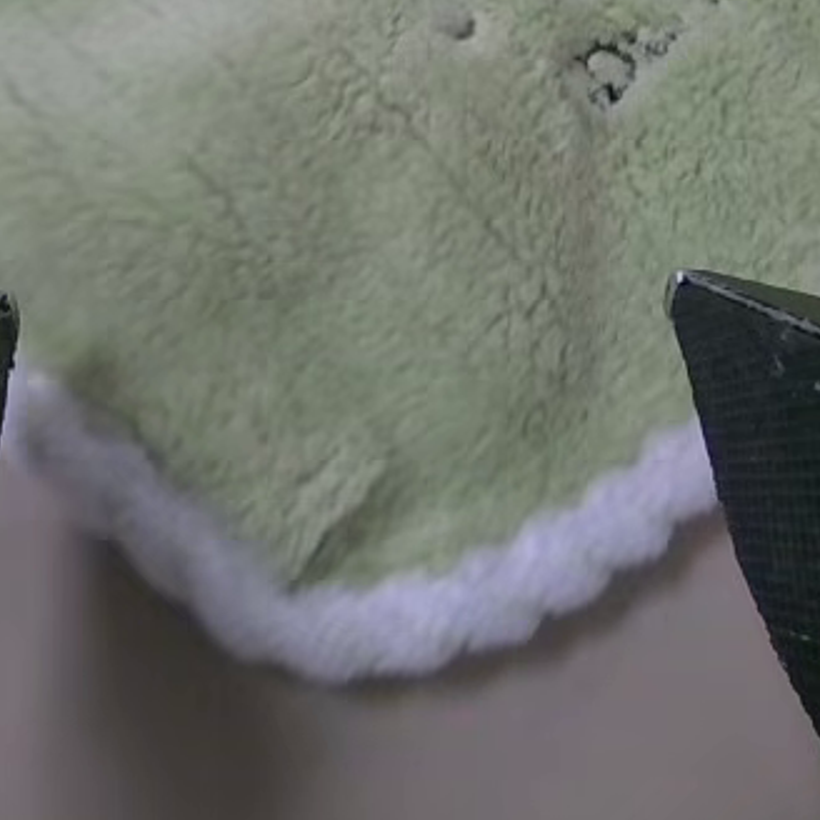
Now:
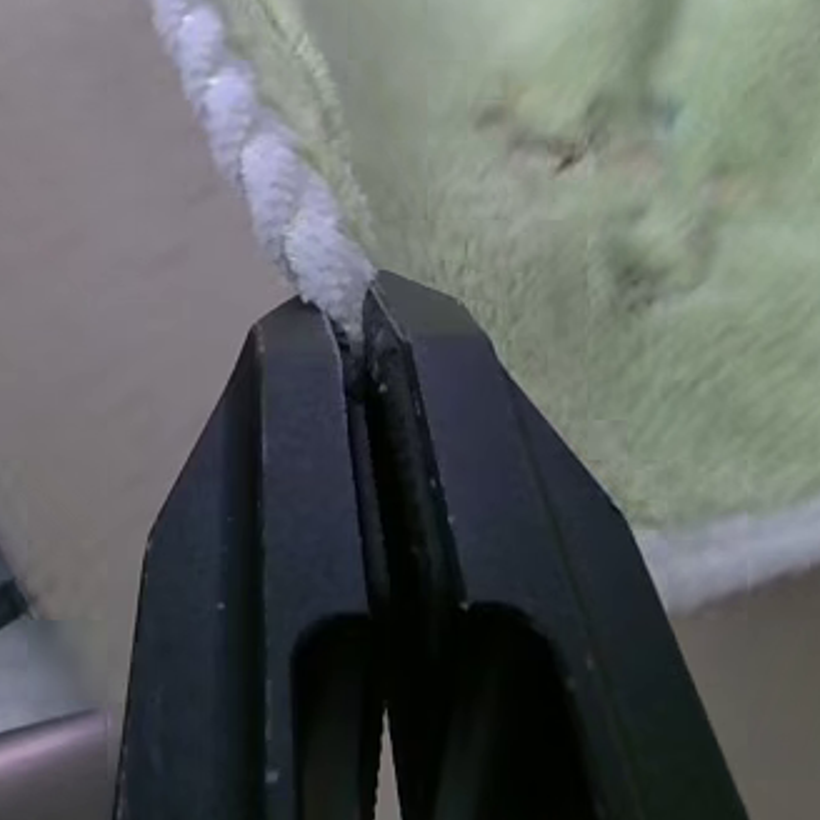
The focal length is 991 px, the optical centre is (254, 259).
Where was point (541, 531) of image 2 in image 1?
on the gripper
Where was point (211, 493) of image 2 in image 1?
on the gripper
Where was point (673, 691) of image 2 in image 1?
on the gripper
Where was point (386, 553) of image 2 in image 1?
on the gripper
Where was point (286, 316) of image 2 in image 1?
on the gripper
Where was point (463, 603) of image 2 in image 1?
on the gripper
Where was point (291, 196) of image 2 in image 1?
moved
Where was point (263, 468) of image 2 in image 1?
on the gripper
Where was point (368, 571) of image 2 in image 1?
on the gripper
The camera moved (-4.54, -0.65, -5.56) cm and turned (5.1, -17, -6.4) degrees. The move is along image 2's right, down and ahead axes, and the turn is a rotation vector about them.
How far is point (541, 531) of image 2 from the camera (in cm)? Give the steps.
In image 1: it moves with the camera, so can't triangulate
Depth: about 6.2 cm
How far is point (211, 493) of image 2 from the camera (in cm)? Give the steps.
In image 1: it moves with the camera, so can't triangulate
Depth: about 6.6 cm
